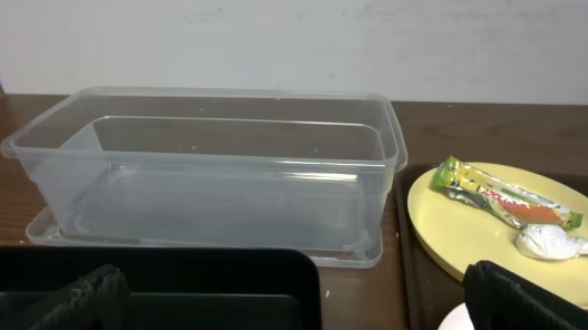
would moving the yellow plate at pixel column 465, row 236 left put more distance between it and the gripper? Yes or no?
No.
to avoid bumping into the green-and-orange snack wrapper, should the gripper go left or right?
Left.
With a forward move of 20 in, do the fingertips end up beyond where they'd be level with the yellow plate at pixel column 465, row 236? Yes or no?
Yes.
